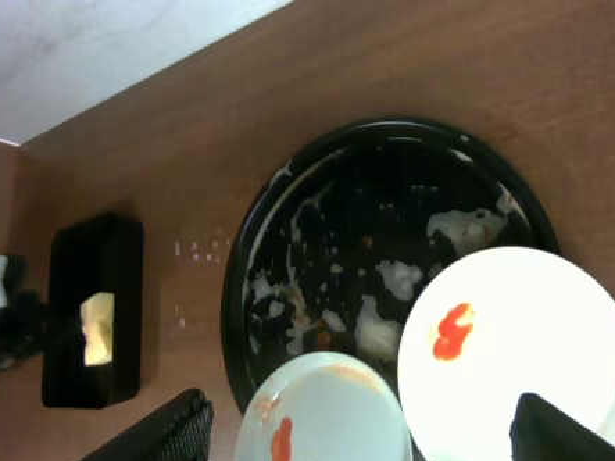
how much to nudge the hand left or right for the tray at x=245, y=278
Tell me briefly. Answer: Best guess: 135 mm to the left.
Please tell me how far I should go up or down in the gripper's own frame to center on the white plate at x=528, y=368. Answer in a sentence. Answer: Move the gripper 153 mm down.
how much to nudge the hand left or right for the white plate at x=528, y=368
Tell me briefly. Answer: Best guess: 128 mm to the right.
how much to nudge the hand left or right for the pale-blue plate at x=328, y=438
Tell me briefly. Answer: Best guess: 30 mm to the left.
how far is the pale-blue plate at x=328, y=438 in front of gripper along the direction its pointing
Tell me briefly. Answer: Roughly 241 mm ahead of the tips.
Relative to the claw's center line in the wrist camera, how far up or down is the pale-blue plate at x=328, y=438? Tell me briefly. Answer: Should be 269 mm down.
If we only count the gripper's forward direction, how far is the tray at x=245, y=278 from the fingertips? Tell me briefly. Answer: Close to 390 mm.
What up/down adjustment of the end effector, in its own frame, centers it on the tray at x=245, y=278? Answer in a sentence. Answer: It's 178 mm down.
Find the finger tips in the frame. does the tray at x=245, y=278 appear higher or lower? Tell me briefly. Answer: The tray at x=245, y=278 is higher in the frame.
